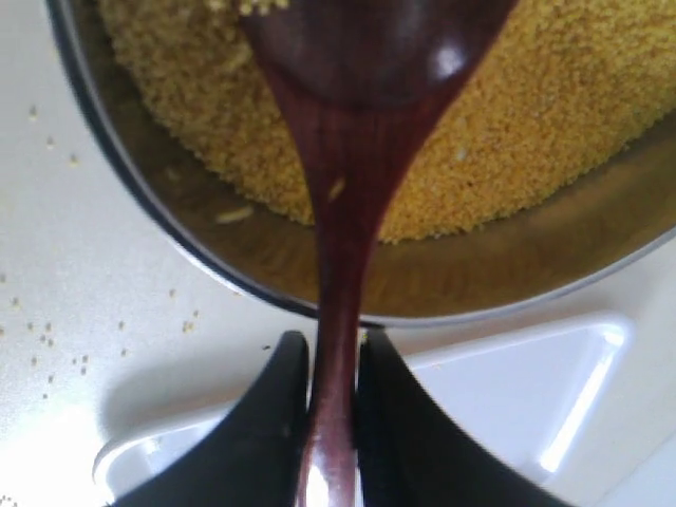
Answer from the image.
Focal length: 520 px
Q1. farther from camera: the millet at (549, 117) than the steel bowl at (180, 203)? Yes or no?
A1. yes

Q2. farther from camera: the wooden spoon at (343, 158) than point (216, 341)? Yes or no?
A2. no

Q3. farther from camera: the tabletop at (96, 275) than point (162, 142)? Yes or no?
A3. yes

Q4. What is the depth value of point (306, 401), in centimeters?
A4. ~10.6 centimeters

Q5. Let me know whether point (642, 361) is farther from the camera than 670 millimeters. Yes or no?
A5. no

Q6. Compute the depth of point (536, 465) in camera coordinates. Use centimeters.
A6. ~36.2 centimeters

